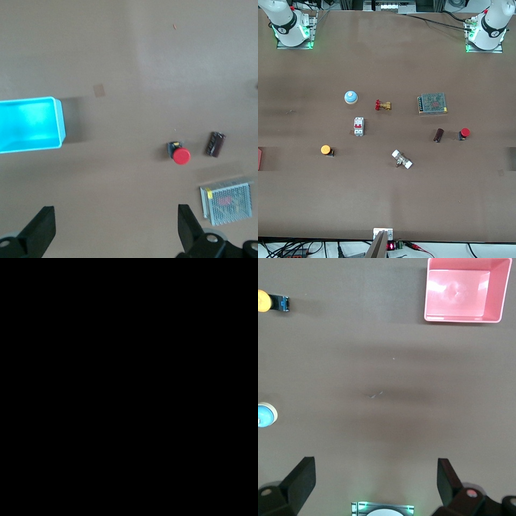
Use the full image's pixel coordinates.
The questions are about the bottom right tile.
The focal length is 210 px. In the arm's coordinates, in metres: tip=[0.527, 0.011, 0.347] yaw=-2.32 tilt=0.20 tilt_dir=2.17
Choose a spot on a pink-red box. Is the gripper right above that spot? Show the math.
Pink-red box: pixel (466, 290)
Spot straight below the gripper: (392, 367)
Error right in the image ~ 0.155 m
Error up in the image ~ 0.166 m
Image right, in the arm's axes = (cos(yaw), sin(yaw)) = (cos(-2.32), sin(-2.32)) = (-0.681, -0.732)
Image up, in the arm's axes = (-sin(yaw), cos(yaw)) = (0.732, -0.681)
Move = error right * image right + error up * image up = 0.155 * (-0.681, -0.732) + 0.166 * (0.732, -0.681) = (0.016, -0.227) m
New position = tip + move = (0.527, 0.011) + (0.016, -0.227) = (0.543, -0.216) m
Length of the move = sqrt(0.016**2 + (-0.227)**2) = 0.228 m
Lined up (within 0.02 m)? 0.228 >= 0.02, so no
